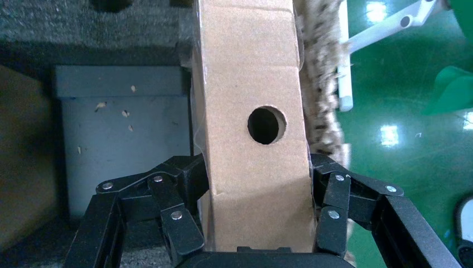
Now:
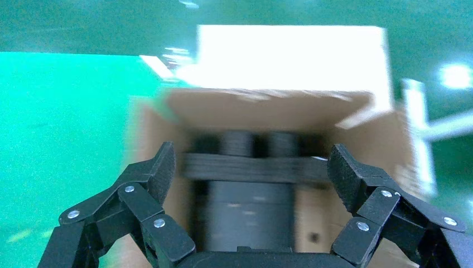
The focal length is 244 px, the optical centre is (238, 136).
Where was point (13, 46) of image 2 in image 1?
out of view
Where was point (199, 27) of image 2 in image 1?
out of view
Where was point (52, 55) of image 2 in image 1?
out of view
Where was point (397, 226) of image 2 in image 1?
on the gripper
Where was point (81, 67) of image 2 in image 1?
out of view
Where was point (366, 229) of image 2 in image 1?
on the gripper
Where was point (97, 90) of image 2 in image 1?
out of view
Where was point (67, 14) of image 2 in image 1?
out of view
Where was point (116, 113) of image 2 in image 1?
out of view
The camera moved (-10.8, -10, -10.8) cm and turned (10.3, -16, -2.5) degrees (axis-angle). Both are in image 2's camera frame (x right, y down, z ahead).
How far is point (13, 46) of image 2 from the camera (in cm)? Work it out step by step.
Same point in image 1: out of view, so can't triangulate
Estimated depth ≈ 51.1 cm
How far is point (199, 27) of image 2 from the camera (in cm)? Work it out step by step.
Same point in image 1: out of view, so can't triangulate
Estimated depth ≈ 50.7 cm
